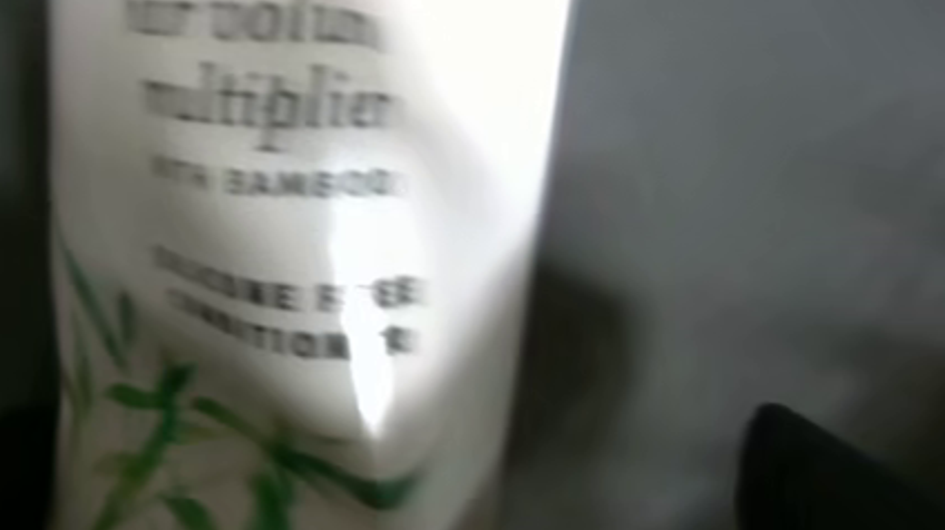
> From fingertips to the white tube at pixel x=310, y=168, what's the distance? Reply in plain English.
The white tube at pixel x=310, y=168 is located 4.3 cm from the end effector's fingertips.
